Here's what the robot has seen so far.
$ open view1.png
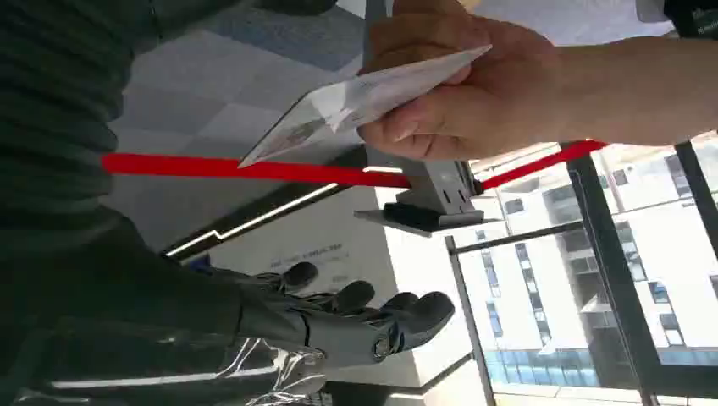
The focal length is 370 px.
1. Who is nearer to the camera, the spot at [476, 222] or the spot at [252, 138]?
the spot at [476, 222]
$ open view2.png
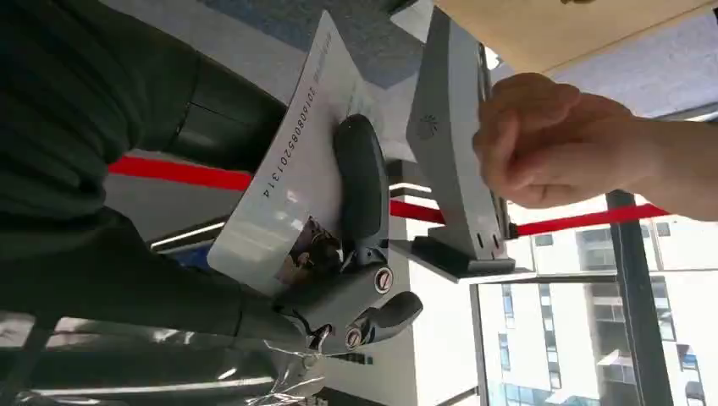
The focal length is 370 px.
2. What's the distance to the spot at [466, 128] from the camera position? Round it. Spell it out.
one hundred thirty-one centimetres
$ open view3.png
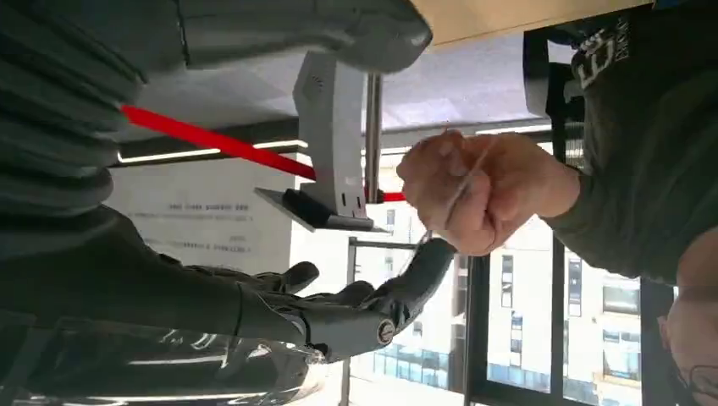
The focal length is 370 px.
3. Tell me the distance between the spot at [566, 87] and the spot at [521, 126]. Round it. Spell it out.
two hundred nineteen centimetres
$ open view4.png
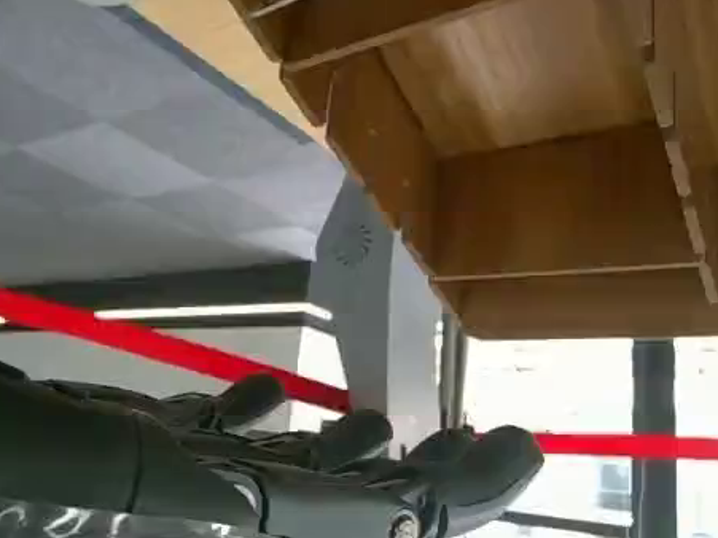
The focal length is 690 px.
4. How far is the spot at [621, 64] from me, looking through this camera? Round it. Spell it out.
twenty-three centimetres
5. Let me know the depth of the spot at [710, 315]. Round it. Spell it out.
twenty-three centimetres
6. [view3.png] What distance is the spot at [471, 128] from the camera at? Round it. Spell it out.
three hundred twenty-five centimetres
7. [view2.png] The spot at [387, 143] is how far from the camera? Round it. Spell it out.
two hundred ninety-two centimetres
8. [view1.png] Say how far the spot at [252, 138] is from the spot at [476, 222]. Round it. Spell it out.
one hundred ninety-seven centimetres
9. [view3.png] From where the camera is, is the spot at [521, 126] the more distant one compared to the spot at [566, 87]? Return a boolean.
true
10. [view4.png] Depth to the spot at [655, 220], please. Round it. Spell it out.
twenty-three centimetres
